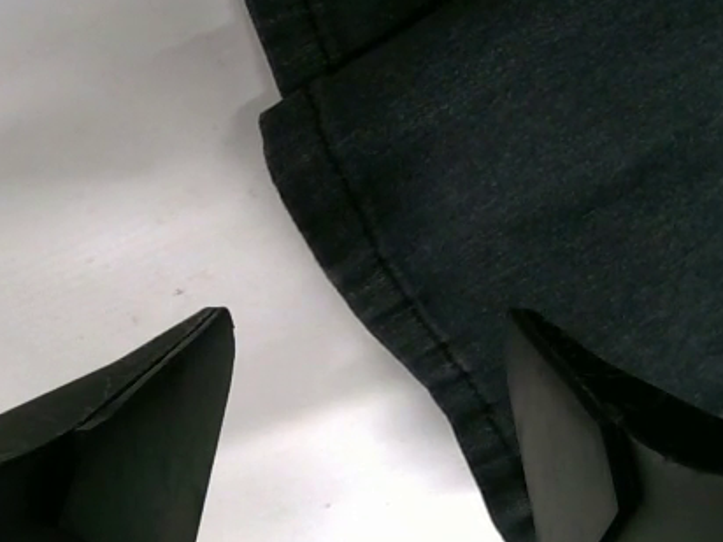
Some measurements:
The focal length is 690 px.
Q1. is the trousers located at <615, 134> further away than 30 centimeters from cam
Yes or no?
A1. No

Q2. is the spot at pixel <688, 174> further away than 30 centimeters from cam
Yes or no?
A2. No

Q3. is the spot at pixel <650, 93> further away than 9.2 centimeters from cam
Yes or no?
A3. Yes

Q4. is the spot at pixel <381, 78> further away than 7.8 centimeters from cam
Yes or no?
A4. Yes

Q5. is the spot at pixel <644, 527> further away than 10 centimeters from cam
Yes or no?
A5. No

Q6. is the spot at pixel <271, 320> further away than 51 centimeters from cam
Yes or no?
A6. No

